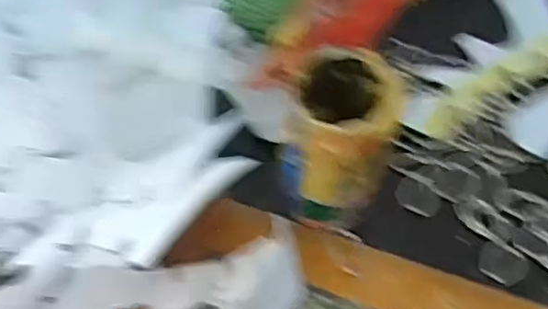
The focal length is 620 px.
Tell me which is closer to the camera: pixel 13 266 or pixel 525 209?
pixel 13 266

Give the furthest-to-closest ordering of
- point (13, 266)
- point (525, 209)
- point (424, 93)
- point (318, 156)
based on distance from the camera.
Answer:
point (424, 93) → point (525, 209) → point (13, 266) → point (318, 156)

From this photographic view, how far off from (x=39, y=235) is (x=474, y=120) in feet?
1.117

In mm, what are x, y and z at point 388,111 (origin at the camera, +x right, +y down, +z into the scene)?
(67, -25, 367)

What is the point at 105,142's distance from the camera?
461 millimetres

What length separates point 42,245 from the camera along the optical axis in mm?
416

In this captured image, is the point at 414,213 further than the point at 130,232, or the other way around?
the point at 414,213

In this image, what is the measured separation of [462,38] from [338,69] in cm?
20.2

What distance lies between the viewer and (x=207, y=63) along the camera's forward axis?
481 millimetres

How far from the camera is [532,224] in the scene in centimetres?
45.4

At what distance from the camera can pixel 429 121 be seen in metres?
0.509

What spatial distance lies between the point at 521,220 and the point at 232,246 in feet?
0.686

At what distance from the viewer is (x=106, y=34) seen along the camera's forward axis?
1.578 feet

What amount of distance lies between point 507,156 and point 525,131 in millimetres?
34

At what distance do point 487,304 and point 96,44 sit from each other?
345 mm

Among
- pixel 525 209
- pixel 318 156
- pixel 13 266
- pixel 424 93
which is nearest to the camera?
pixel 318 156

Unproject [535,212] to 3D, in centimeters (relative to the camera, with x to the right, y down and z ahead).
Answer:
(18.8, 4.2, 45.9)

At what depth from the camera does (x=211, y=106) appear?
1.571ft

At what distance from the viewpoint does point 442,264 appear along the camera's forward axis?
445 mm

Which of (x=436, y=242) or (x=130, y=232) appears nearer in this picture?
(x=130, y=232)

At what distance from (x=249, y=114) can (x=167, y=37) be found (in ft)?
0.286

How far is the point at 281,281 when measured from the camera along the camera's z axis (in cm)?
41.5

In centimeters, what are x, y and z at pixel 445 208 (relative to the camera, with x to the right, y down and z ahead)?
(12.6, 3.9, 46.5)
